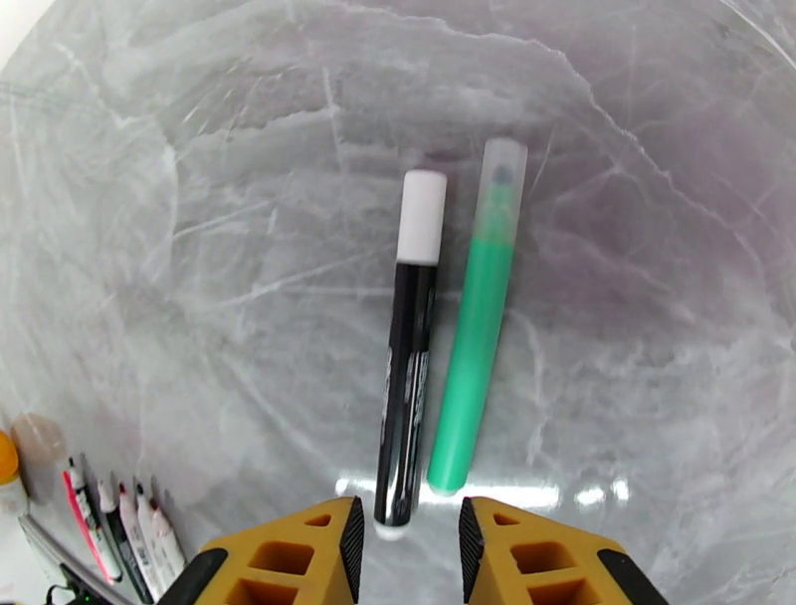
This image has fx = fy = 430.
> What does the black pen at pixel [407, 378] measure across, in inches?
around 0.5 inches
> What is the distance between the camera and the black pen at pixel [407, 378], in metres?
around 0.147 metres
